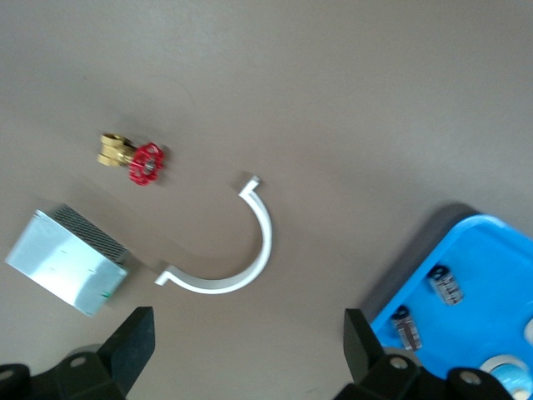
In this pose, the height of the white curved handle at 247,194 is 2.7cm.
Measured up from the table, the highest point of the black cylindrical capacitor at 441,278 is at 3.3cm.
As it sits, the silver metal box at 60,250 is 3.9cm tall.
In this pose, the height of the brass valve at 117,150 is 2.6cm.
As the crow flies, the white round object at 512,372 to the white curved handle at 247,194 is 45.9cm.
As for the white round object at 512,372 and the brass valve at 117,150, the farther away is the white round object.
